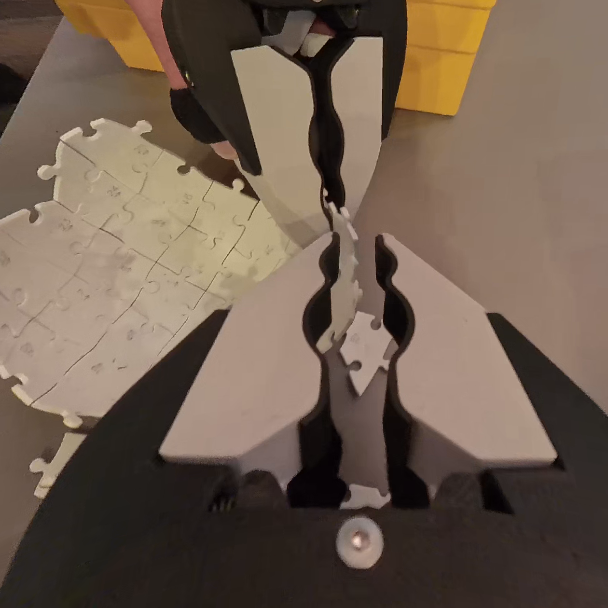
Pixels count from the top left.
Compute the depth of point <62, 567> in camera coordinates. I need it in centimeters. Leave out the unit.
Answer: 5.8
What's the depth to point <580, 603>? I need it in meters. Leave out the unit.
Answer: 0.043
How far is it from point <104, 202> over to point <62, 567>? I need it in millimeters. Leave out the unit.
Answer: 158
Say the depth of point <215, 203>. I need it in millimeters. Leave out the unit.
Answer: 198
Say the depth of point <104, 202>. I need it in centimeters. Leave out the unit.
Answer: 18.3
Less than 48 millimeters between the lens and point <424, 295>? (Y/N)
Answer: N
